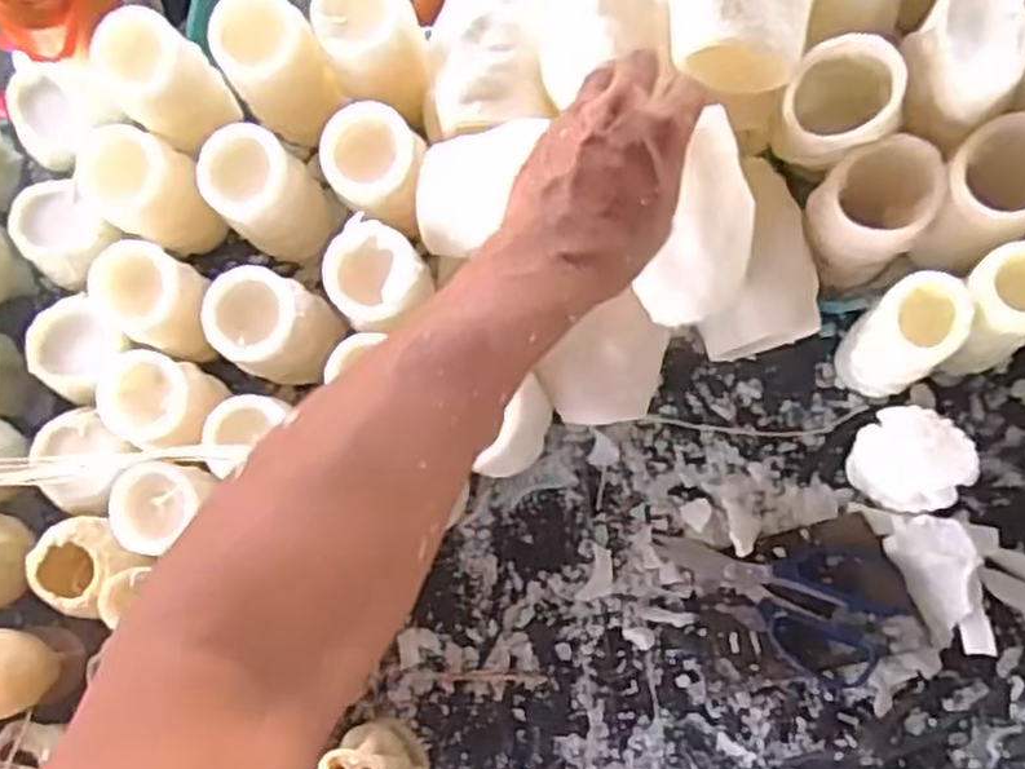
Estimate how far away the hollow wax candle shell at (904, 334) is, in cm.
54.9
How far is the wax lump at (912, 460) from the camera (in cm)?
54.4
